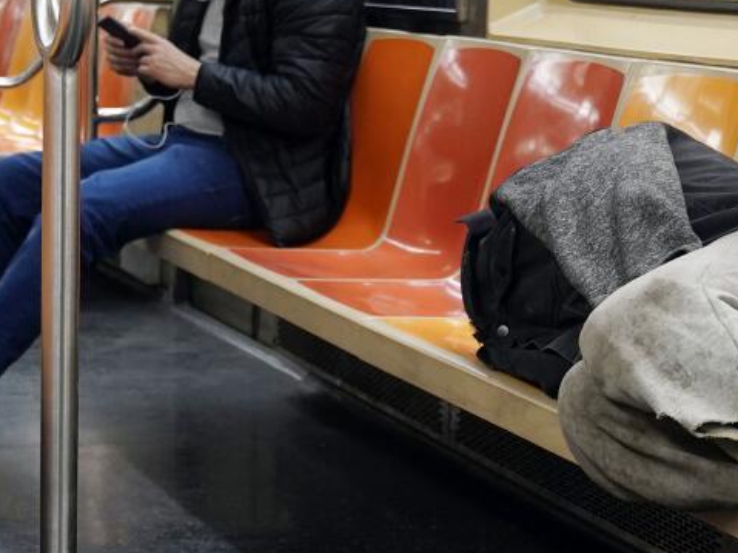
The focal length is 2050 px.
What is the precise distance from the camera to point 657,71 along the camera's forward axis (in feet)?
13.0

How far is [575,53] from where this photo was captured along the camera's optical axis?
4.32 metres

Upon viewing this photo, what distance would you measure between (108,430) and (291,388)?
67 centimetres

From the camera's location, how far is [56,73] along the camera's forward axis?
263cm

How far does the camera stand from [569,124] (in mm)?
4194

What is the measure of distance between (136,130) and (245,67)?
2.08 m

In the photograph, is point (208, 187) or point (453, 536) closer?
point (453, 536)

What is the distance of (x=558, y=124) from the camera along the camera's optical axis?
13.9 ft

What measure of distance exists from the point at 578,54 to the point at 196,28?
50.5 inches

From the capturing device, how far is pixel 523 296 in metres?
3.21

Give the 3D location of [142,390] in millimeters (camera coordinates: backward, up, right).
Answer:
(-5429, -298, -588)

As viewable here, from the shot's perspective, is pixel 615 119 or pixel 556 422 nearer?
pixel 556 422

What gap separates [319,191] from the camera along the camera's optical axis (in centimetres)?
491

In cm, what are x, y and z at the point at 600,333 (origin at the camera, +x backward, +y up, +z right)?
(-259, -7, 29)

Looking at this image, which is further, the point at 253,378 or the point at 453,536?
the point at 253,378

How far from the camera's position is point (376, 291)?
13.7ft

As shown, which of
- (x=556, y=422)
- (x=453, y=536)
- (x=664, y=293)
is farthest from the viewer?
(x=453, y=536)

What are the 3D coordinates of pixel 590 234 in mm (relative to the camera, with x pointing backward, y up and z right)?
(-3036, 62, 330)

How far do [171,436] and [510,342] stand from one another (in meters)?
1.81

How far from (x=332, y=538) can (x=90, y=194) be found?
1203 mm

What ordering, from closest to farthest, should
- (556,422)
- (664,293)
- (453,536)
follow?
(664,293)
(556,422)
(453,536)

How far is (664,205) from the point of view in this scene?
2987mm

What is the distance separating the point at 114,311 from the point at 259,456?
213 centimetres
